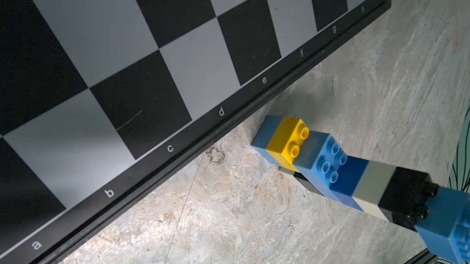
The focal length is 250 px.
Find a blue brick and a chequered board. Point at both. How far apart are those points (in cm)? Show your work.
Blue brick: at (450, 230), depth ≈ 17.0 cm
Chequered board: at (47, 55), depth ≈ 10.5 cm
Gap in the image plane ≈ 24.8 cm
Depth gap = 17.0 − 10.5 = 6.5 cm
Distance = √(gap in the image plane² + depth gap²) = √(24.8² + 6.5²) = 25.6 cm
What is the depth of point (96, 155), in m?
0.124
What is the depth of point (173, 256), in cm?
20.9
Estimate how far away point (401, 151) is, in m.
0.393
